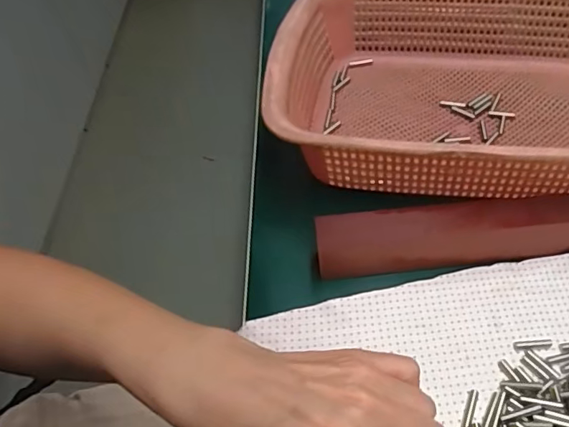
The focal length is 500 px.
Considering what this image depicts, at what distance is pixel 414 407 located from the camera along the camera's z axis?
0.741 feet

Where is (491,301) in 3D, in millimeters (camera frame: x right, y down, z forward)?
(137, 58, 310)

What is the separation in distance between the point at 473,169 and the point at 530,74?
0.184 meters

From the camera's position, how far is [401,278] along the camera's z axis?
330 millimetres

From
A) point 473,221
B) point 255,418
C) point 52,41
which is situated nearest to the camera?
point 255,418

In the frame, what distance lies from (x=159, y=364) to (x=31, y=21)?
155.4cm

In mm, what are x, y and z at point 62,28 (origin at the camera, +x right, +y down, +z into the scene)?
(-616, -528, 1595)

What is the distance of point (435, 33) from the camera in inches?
18.07

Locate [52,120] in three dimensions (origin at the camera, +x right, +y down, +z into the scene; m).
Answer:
(-0.703, -0.287, 1.743)

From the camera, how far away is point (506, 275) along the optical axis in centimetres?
32.1

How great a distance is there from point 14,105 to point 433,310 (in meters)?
1.653

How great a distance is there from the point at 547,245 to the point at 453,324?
0.090 meters

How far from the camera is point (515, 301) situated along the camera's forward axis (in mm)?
308

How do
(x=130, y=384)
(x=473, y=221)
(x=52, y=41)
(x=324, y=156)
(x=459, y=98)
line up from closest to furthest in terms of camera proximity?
(x=130, y=384)
(x=473, y=221)
(x=324, y=156)
(x=459, y=98)
(x=52, y=41)

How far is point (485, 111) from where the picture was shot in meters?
0.425

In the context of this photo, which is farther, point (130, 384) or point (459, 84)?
point (459, 84)

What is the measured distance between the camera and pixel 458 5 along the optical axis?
0.436 meters

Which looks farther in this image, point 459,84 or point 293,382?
point 459,84

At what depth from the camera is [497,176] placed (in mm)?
324

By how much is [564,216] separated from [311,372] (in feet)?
0.655

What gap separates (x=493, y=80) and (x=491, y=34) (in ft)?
0.138

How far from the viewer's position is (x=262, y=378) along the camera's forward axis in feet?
0.755

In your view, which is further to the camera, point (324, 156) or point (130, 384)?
point (324, 156)
